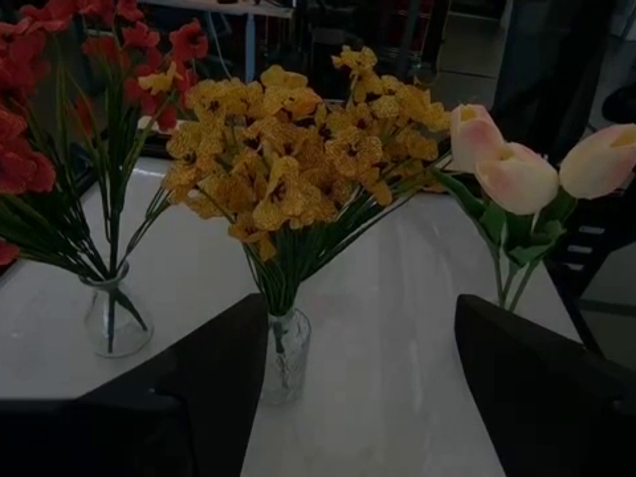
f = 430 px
- Checking: how far is the spot at pixel (408, 167) from my camera right now (cm)? Digits only.
= 29.3
- Of the spot at pixel (237, 445) and the spot at pixel (366, 456), is the latter farther from the camera?
= yes
- For this image, determine the depth of the spot at pixel (451, 357). (in cm) Digits only.
= 49.2
- Does the spot at pixel (296, 277) or the spot at pixel (213, 448) sit farther from the camera?
= spot at pixel (296, 277)
- How far does the camera sit from the spot at pixel (546, 44) (cm)? Digits only.
= 67.7
